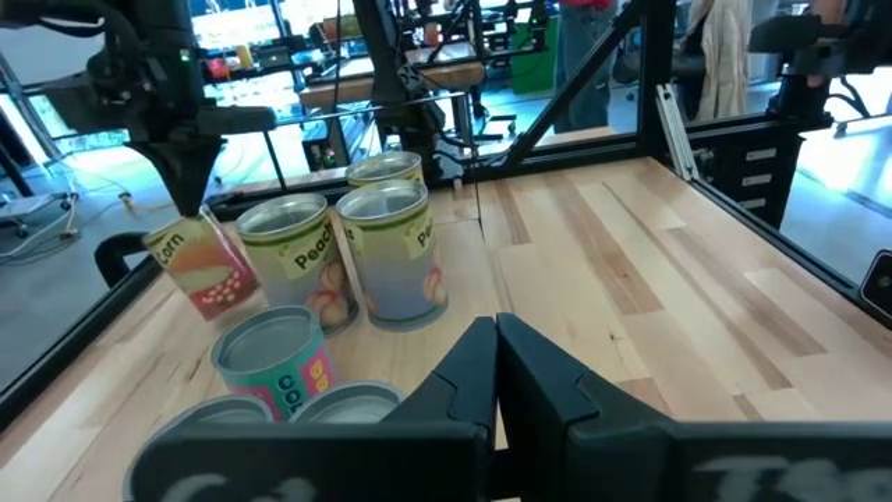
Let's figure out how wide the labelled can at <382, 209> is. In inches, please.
Probably around 2.3in.
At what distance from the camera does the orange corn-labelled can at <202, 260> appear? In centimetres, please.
Somewhere near 42.8cm.
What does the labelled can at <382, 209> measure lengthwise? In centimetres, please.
11.5cm.
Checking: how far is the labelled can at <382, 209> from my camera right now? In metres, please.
Roughly 0.324m from the viewpoint.
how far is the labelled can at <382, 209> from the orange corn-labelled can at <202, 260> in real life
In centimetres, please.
Estimated: 21.7cm.
